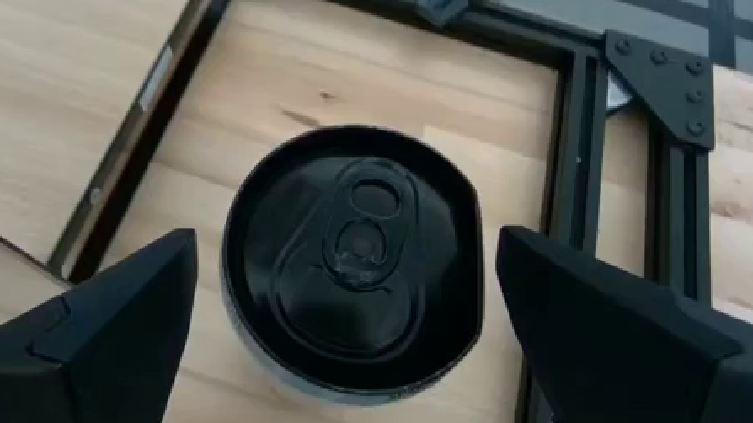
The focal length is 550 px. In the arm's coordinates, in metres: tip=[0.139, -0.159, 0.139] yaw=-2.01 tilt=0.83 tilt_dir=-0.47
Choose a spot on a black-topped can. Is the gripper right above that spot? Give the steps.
Black-topped can: pixel (354, 260)
Spot straight below the gripper: (354, 245)
Error right in the picture ≈ -0.001 m
Error up in the picture ≈ -0.004 m
Picture right, in the arm's axes = (cos(yaw), sin(yaw)) = (cos(-2.01), sin(-2.01)) = (-0.425, -0.905)
Picture up, in the arm's axes = (-sin(yaw), cos(yaw)) = (0.905, -0.425)
Move = error right × picture right + error up × picture up = -0.001 × (-0.425, -0.905) + (-0.004) × (0.905, -0.425) = (-0.003, 0.003) m
New position = tip + move = (0.139, -0.159) + (-0.003, 0.003) = (0.136, -0.156) m
Distance to move = √((-0.003)² + 0.003²) = 0.004 m
Lined up (within 0.02 m)? 0.004 < 0.02, so yes
